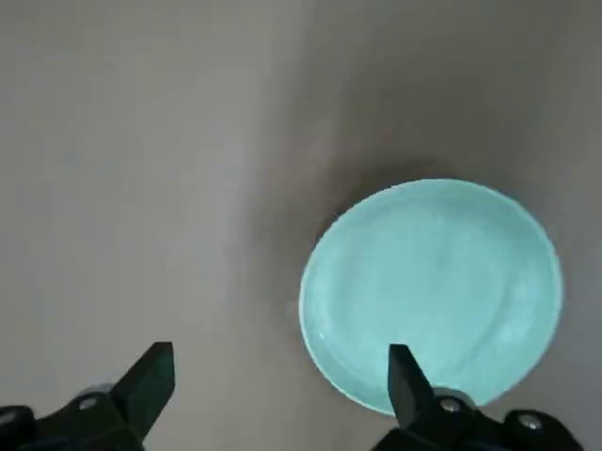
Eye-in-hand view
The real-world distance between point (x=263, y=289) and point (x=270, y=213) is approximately 7cm.
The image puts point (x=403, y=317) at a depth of 31cm.
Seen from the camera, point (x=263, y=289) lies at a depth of 31cm.
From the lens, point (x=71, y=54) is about 28cm away.
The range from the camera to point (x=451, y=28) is 27cm.
